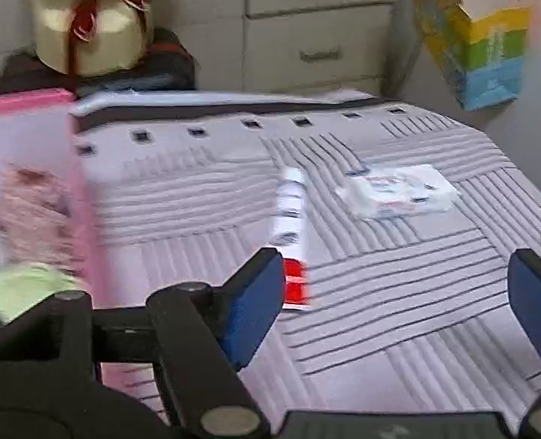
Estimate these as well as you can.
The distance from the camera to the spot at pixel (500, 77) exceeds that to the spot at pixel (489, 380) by 488 millimeters.
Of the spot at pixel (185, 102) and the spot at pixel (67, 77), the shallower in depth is the spot at pixel (185, 102).
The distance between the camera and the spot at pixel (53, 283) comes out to 282 millimeters.
